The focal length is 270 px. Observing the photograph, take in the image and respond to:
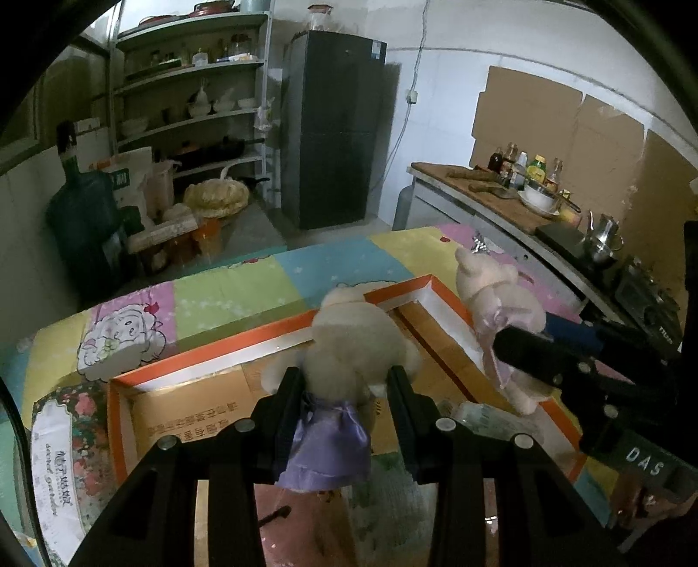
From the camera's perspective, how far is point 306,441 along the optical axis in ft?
0.323

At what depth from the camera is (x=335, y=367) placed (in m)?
0.120

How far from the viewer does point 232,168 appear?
156.1cm

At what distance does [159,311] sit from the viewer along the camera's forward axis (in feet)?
0.755

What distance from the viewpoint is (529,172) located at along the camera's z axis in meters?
0.918

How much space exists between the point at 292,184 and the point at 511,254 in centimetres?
153.6

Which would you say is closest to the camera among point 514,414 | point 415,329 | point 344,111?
point 514,414

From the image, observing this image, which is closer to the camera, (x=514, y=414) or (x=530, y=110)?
(x=514, y=414)

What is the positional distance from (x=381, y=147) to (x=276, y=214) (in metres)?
1.004

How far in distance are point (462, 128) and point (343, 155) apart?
2.740ft

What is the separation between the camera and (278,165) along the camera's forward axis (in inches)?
72.15

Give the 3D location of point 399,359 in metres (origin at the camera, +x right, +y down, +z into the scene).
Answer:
(0.026, 0.027, 0.126)

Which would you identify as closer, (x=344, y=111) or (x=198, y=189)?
(x=198, y=189)

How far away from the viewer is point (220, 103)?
1166 millimetres

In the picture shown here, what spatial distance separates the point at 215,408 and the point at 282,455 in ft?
0.389

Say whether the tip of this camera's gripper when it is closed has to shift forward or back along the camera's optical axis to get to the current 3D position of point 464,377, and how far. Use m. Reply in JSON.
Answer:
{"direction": "forward", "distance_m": 0.073}

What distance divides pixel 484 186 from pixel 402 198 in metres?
0.608

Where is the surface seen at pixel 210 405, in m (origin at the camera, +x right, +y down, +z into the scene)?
(-0.098, 0.073, 0.166)

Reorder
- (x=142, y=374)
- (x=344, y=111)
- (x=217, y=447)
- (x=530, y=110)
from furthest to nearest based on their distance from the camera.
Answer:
(x=344, y=111) → (x=530, y=110) → (x=142, y=374) → (x=217, y=447)

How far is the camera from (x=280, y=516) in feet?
0.344

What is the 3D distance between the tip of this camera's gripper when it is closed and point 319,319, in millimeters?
31

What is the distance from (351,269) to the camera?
0.305 metres

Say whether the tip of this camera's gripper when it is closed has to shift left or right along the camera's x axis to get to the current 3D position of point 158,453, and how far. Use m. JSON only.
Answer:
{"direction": "left", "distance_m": 0.057}

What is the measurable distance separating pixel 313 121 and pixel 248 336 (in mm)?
1670

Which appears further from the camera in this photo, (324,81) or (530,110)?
(324,81)

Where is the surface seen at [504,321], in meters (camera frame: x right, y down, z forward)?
(0.079, 0.009, 0.116)

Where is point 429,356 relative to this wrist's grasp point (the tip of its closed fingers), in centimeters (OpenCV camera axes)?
(7.1, 1.0, 8.7)
